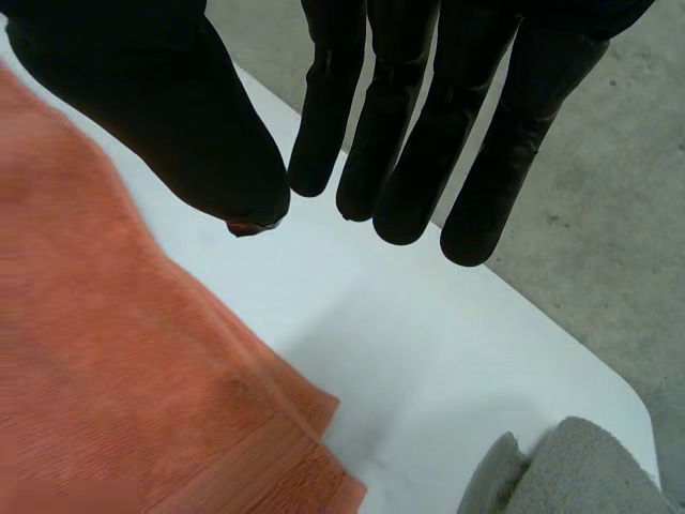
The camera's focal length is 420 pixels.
Need depth of the spot at pixel column 305, row 364 from the camera. Report lengths in inches. Maybe 12.1 inches.
how far away is the spot at pixel column 92, row 348 from the camera in this shot
Report lengths in inches. The camera is 9.6 inches from the spot at pixel column 92, row 348.
Tell me by how much the spot at pixel column 607, row 135 is farther from the camera than the spot at pixel column 350, row 495. Report lengths in inches. It's 9.0 inches farther away.
is the spot at pixel column 656, row 363 further away than 12 inches from cam
(yes/no) Yes
